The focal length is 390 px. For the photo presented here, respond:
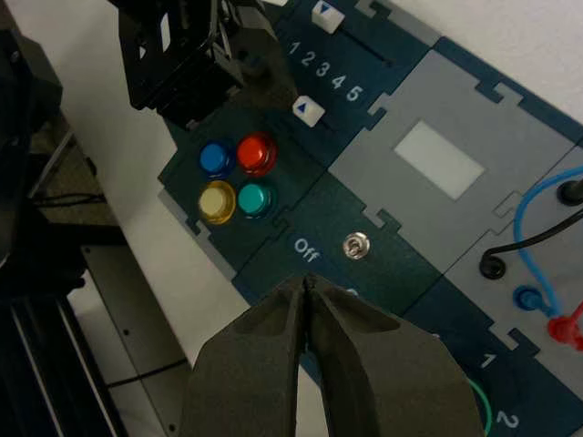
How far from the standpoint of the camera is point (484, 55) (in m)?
0.247

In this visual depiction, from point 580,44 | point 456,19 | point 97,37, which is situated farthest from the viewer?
point 97,37

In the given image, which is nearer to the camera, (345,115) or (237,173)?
(345,115)

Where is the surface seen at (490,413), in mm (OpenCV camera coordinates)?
(107, 106, 210)

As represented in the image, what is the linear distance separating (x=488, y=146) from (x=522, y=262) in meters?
0.068

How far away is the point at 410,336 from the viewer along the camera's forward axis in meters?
0.084

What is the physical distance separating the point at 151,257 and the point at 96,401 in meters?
0.168

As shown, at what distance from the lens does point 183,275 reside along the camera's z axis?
1.327 ft

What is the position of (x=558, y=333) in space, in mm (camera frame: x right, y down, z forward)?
(139, 60, 203)

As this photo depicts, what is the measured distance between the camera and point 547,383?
0.206m

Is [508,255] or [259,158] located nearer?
[508,255]

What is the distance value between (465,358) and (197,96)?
0.200 m

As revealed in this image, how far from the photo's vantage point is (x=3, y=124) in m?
0.358

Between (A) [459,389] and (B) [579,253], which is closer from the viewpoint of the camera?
(A) [459,389]

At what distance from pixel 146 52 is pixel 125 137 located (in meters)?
0.316

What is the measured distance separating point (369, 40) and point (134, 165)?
0.987 feet

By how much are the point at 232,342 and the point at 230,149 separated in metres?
0.225

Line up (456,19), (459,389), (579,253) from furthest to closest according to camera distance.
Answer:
(456,19) → (579,253) → (459,389)

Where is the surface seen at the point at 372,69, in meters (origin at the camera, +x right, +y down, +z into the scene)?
(0.053, -0.098, 0.254)

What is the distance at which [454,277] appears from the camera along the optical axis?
228mm

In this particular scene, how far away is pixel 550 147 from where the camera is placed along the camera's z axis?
213 mm

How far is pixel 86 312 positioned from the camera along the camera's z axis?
52.3 cm

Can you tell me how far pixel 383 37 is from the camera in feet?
0.827
